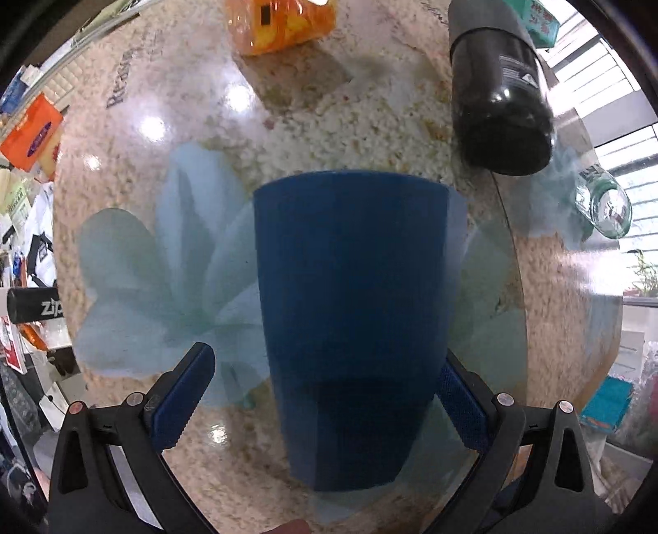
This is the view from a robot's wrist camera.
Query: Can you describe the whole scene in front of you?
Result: A blue cup is between my gripper's two fingers, over a shiny speckled stone-look surface with a pale blue flower design. A dark bottle, a clear glass item and something orange in clear wrapping are further back. The area around the surface is cluttered, with bright windows on the right.
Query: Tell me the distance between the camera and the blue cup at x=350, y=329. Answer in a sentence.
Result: The blue cup at x=350, y=329 is at a depth of 5.9cm.
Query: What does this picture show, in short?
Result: It shows a blue cup between the black jaws of my gripper, above a glossy speckled tabletop with a dark bottle and other items around it.
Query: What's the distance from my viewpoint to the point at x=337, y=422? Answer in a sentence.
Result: The camera is separated from the point at x=337, y=422 by 6.5cm.
